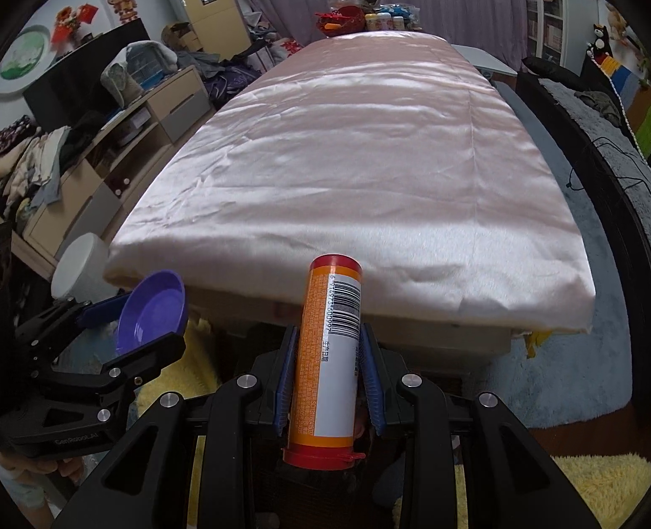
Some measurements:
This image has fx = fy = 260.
The range from the camera to point (496, 115) is 9.6 in.
From the camera, point (366, 145) is more distant than point (327, 328) by 5.4 in.
The camera sees point (375, 167) at a depth of 8.8 in.
In this image, the depth of point (396, 79) is roughly 13.3 in.
